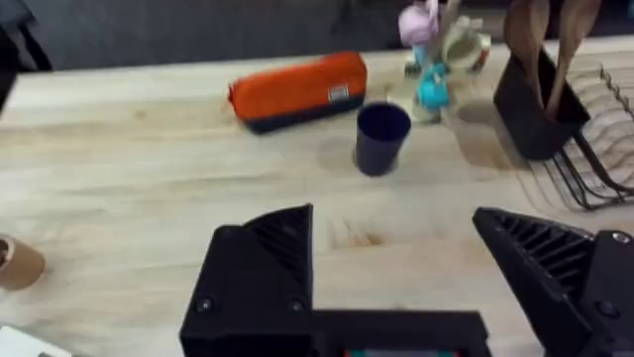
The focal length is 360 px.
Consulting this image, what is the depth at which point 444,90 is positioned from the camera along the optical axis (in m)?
0.556

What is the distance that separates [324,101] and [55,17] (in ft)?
7.593

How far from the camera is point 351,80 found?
609 millimetres

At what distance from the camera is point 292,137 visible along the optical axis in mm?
615

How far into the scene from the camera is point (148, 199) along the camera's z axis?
551 mm

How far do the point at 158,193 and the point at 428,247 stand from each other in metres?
0.412

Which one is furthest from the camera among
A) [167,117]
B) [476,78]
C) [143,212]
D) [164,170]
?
[476,78]

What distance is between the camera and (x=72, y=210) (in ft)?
1.779

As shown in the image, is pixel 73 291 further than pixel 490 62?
No

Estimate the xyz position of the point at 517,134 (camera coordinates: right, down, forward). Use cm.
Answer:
(31.0, -7.3, 55.1)

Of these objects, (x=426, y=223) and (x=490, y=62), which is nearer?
(x=426, y=223)

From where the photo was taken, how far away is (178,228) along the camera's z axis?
1.730 ft

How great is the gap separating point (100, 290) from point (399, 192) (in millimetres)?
444

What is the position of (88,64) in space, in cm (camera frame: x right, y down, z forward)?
(-122.1, -63.4, 195.3)

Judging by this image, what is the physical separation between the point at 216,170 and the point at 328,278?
0.813 ft

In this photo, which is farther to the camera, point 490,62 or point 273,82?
point 490,62

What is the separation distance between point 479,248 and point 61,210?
24.32 inches

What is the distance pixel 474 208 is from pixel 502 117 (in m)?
0.165

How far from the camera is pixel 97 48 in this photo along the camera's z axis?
2019mm

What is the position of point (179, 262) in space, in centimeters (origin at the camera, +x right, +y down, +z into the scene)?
(-18.7, 11.1, 50.1)

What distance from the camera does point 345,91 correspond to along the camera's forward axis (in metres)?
0.613

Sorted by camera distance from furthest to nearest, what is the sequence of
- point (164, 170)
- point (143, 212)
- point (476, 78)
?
1. point (476, 78)
2. point (164, 170)
3. point (143, 212)

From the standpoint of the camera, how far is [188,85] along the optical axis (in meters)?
0.680
